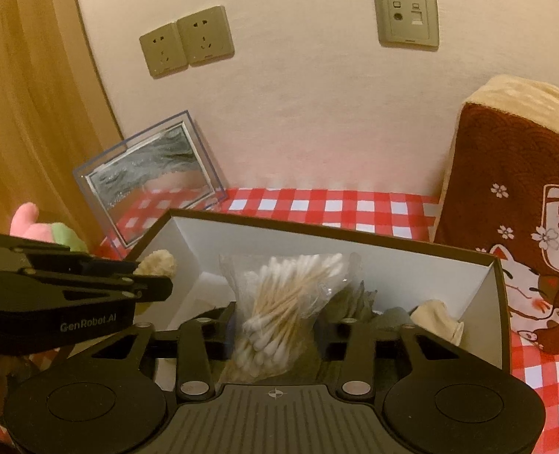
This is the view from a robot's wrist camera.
> How far off is the spot at (145, 270) from whoever took this picture, in millimeters? No need to be exact.
185
> Assess if the spot at (229, 234) is at a larger distance from the camera than the spot at (399, 132). Answer yes or no.
no
> Please report the distance between the lens and the spot at (343, 151). I need it in millimeters. No need to be exact.
420
> How far from the camera would you say the spot at (358, 215) is, in millimeters? No need to be exact.
407
